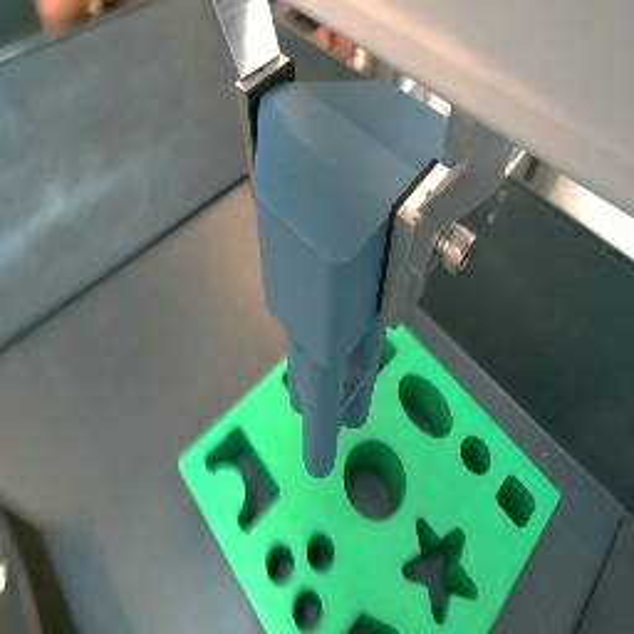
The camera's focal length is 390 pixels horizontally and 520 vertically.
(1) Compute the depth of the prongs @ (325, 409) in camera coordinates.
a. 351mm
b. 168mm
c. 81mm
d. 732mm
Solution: b
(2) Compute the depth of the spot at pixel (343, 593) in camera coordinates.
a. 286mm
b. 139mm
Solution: a
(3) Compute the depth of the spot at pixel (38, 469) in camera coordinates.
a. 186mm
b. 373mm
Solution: b
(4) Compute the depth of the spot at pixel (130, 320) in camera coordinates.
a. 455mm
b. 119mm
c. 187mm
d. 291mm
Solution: a
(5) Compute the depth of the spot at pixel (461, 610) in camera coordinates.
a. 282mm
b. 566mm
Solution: a
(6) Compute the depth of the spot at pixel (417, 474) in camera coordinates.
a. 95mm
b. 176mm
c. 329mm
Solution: c
